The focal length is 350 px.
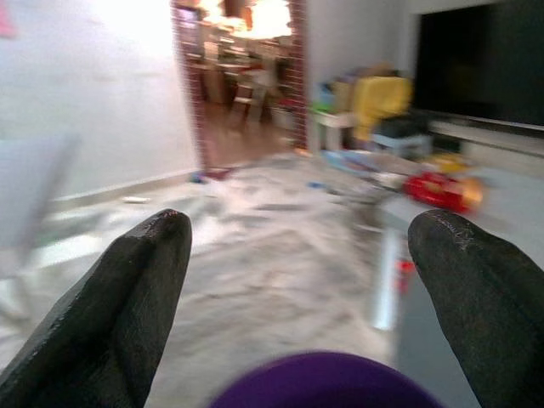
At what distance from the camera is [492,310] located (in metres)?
0.069

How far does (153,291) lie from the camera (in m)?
0.070

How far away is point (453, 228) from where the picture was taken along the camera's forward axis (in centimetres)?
8.4

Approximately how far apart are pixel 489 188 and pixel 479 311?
43.05 inches

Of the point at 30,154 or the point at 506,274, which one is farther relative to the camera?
the point at 30,154

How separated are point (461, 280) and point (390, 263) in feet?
3.266

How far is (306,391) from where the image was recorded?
394 mm

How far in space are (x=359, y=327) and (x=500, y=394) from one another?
45.19 inches

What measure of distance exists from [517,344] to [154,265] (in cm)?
7.2

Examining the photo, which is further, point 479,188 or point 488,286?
point 479,188

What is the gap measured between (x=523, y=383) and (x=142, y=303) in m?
0.075

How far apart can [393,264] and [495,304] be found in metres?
1.005

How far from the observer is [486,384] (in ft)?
0.241

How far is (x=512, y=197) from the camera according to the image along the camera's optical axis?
935 millimetres

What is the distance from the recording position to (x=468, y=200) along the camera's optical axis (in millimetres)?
860

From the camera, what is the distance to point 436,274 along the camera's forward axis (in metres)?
0.089

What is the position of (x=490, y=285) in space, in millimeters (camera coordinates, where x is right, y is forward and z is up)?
(43, 68, -16)

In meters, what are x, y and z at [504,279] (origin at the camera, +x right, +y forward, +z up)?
(0.044, 0.066, -0.014)

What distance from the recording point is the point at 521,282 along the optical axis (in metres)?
0.064

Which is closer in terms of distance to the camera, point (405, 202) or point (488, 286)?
point (488, 286)

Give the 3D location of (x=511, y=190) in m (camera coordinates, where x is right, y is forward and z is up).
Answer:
(0.676, 0.968, 0.039)
